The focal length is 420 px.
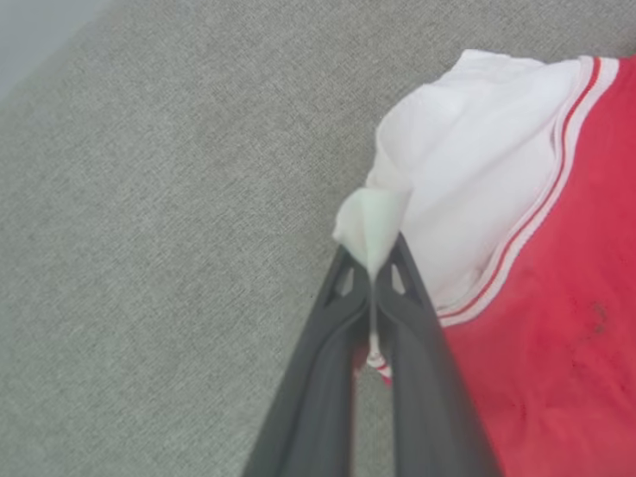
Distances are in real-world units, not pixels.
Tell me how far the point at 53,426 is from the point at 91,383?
29 mm

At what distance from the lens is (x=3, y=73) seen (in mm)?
437

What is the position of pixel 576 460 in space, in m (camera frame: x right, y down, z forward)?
(0.117, 0.102, 0.179)

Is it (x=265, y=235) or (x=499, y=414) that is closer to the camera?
(x=499, y=414)

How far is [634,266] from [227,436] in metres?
0.208

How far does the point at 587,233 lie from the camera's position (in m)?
0.180

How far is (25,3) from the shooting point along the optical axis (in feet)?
1.292

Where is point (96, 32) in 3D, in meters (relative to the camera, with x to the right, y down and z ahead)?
(-0.134, -0.127, 0.272)

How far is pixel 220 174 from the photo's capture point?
229 mm

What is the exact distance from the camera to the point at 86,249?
244mm

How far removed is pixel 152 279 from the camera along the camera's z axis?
0.759ft

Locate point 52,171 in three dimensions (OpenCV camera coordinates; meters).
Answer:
(-0.147, -0.039, 0.260)

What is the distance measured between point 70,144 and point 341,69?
16.0 centimetres

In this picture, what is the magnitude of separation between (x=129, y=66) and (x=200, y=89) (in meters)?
0.050

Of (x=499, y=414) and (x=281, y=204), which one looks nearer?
(x=499, y=414)

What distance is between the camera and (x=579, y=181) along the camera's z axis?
0.594ft

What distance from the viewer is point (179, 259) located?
229 millimetres

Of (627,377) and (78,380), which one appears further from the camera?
(78,380)

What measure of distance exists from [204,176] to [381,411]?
14.7 centimetres

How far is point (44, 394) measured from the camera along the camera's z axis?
239 mm

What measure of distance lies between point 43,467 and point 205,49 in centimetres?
23.1
